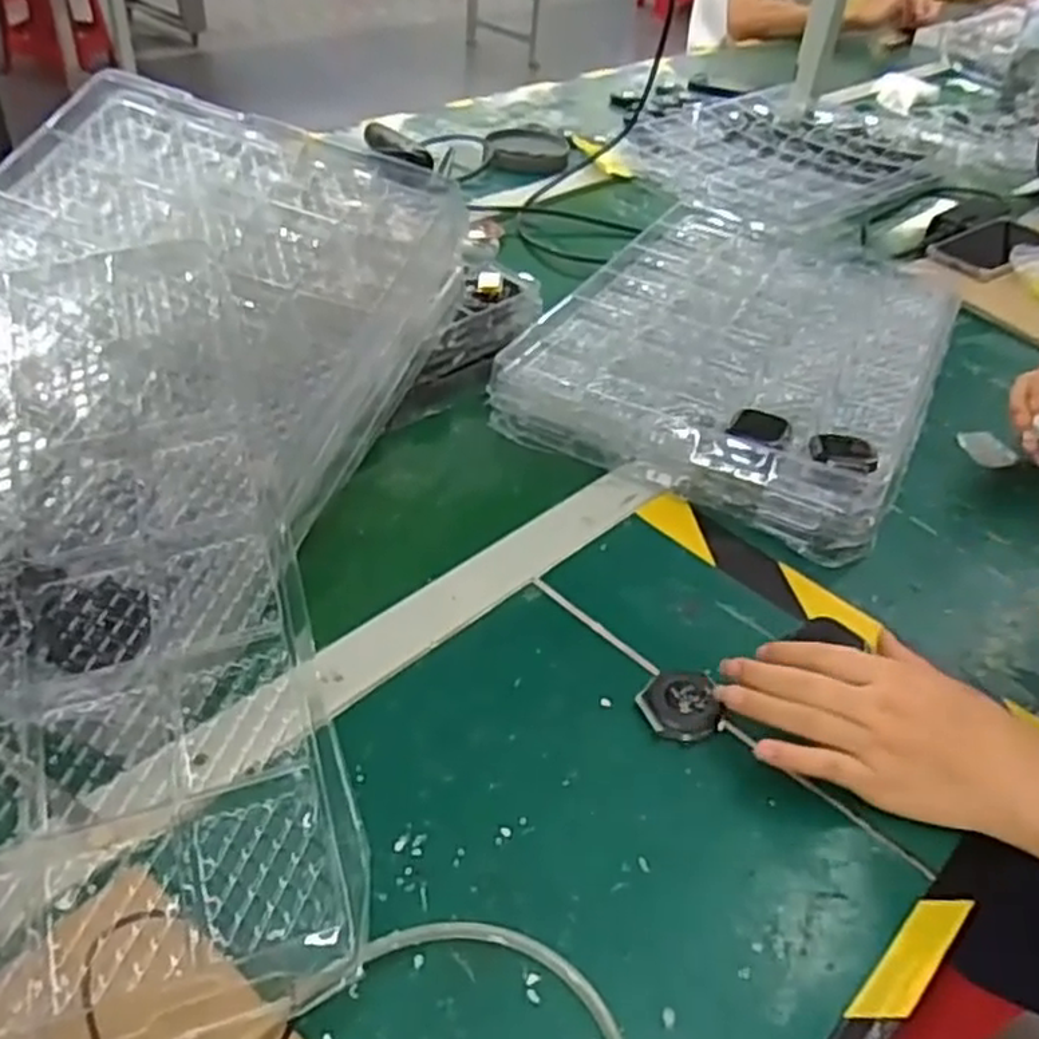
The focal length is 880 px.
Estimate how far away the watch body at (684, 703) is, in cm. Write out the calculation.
Endpoints: (637, 707), (722, 707)
True size ≈ 4.9 cm
Size in pixels = 722 - 637 = 85 px
Distance = focal length · true size / size in pixels = 880 · 4.9 / 85 = 50.7 cm
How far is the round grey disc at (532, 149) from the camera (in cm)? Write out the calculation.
Endpoints: (490, 151), (570, 151)
True size ≈ 10.8 cm
Size in pixels = 570 - 490 = 80 px
Distance = focal length · true size / size in pixels = 880 · 10.8 / 80 = 118.8 cm
